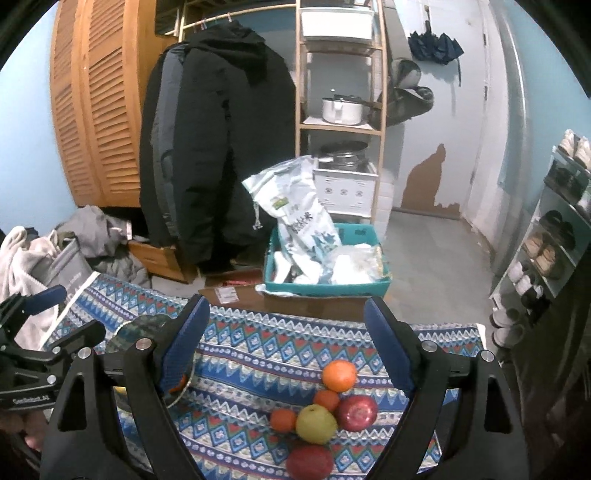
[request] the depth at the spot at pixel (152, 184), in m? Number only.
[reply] 0.631
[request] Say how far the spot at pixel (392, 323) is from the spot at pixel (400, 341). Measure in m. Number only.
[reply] 0.012
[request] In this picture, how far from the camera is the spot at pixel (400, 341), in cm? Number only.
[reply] 7.4
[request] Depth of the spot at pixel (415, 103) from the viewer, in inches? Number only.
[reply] 22.4
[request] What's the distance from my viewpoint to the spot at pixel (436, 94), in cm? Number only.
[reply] 102.8
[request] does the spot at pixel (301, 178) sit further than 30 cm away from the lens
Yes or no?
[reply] yes
